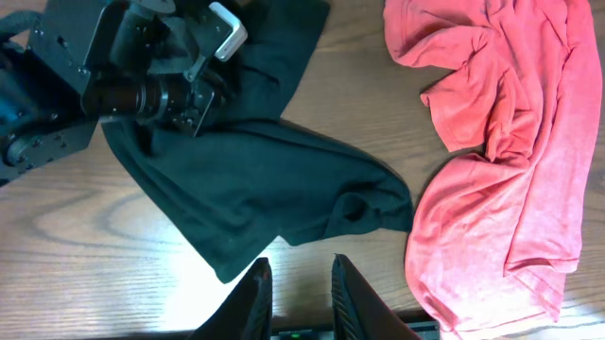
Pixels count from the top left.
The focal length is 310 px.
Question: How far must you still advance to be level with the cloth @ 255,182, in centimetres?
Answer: 29.0 centimetres

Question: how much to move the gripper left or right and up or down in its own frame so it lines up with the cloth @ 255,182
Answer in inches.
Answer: left 2.4 inches, down 4.5 inches

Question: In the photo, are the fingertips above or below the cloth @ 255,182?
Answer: below

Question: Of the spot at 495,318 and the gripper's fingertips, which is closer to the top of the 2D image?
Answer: the gripper's fingertips

